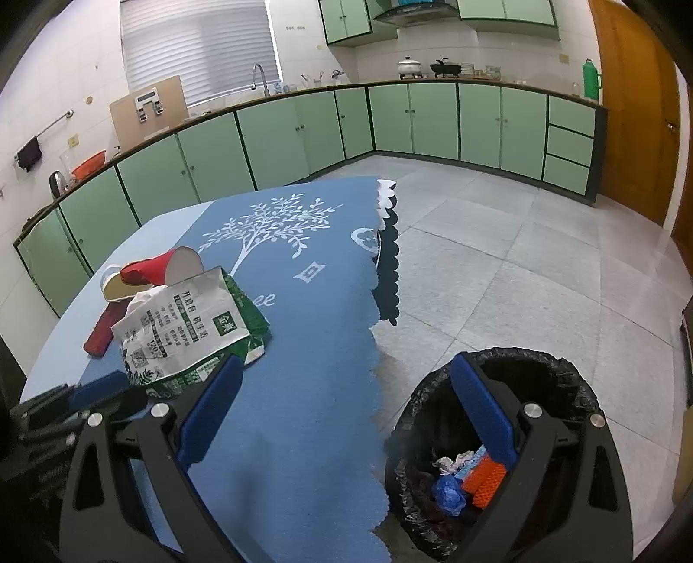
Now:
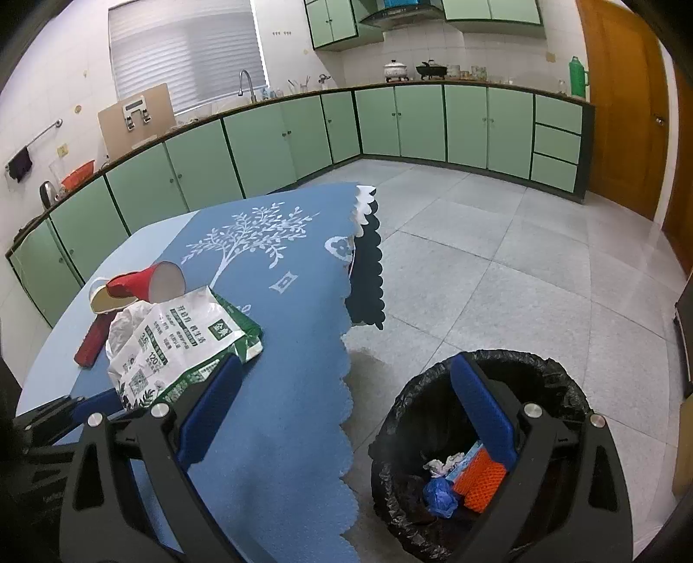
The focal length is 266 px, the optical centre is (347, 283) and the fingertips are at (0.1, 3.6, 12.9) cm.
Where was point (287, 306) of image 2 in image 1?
[313, 296]
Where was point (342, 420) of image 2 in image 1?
[373, 413]
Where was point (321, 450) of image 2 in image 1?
[354, 444]
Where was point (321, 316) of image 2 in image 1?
[350, 307]
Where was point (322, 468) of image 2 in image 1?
[353, 462]
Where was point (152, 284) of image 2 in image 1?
[168, 271]
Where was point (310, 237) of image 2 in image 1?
[334, 228]
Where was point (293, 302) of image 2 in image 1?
[319, 292]
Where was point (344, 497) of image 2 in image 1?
[374, 491]
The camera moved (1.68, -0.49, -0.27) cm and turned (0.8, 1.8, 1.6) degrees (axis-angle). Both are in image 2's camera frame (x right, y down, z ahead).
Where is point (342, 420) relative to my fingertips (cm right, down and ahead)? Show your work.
In image 1: (373, 413)
Lens distortion: too large to triangulate
Depth ≈ 15.3 cm
Right of the camera ≈ -0.3 cm
Down from the camera ≈ 8.7 cm
From the fingertips = (right, down, depth) - fingertips = (-0.3, 8.7, 15.3) - (0.1, 3.6, 12.9) = (-0.4, 5.1, 2.4) cm
Between the fingers? no
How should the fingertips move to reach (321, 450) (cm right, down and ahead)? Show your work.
In image 1: (354, 444)
Lens distortion: too large to triangulate
Depth ≈ 13.3 cm
Right of the camera ≈ -1.5 cm
Down from the camera ≈ 9.8 cm
From the fingertips = (right, down, depth) - fingertips = (-1.5, 9.8, 13.3) - (0.1, 3.6, 12.9) = (-1.6, 6.2, 0.4) cm
Between the fingers? no
